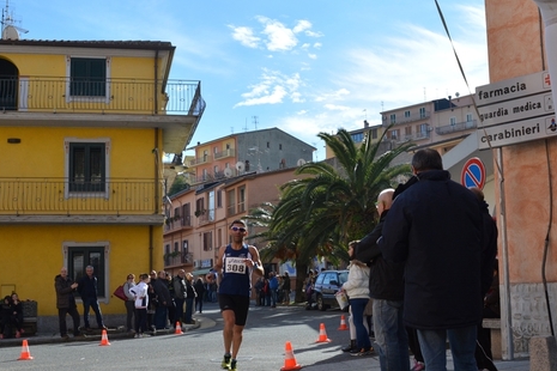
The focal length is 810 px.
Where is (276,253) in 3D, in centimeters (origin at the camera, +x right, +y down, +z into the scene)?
(-13, 366, 4345)

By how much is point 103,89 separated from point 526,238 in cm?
2321

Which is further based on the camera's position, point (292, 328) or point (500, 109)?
point (292, 328)

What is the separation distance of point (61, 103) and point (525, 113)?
2355 cm

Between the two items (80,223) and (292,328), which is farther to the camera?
(80,223)

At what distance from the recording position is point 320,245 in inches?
1502

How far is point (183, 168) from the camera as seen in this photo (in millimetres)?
37741

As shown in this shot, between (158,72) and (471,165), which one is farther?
(158,72)

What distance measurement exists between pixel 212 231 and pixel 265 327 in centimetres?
5247

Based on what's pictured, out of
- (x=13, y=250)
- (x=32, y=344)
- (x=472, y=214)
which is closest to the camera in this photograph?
(x=472, y=214)

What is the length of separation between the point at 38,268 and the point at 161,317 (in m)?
6.89

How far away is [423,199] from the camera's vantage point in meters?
5.56

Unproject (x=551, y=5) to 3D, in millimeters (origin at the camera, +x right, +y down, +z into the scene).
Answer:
(1873, -1234, 5577)

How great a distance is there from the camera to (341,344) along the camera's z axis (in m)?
16.1

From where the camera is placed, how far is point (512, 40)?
11350 mm

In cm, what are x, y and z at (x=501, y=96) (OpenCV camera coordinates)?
(284, -114, 1034)

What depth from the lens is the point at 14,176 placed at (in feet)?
98.6

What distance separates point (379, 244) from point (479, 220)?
0.73 m

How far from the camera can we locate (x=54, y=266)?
29682 mm

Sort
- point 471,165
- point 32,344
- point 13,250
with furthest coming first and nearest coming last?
point 13,250
point 32,344
point 471,165

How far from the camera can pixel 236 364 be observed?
443 inches

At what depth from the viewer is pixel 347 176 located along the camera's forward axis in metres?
36.7

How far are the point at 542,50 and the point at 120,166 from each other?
21852mm
